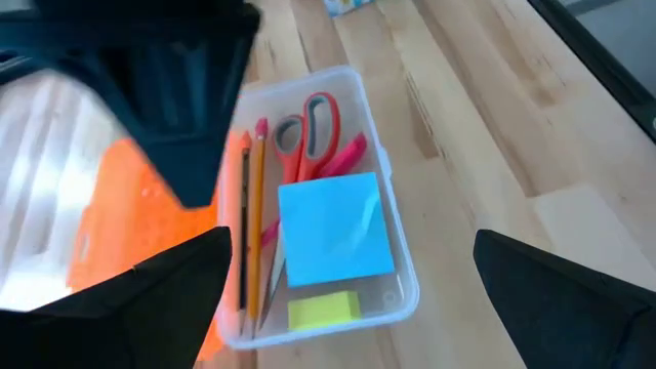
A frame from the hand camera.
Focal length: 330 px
How far do I shift left or right to line up with the light-blue notepad? Give it in centimetres. Reply in plain English.
0.8 cm left, approximately.
To aim at the yellow block, where should the TCP go, across and up or down? Give it in centimetres. Reply in plain English.
Shift 1.5 cm left and 10.4 cm down.
if the hand moves 8 cm straight ahead, does it still fall short of the pink pen
Answer yes or no.
yes
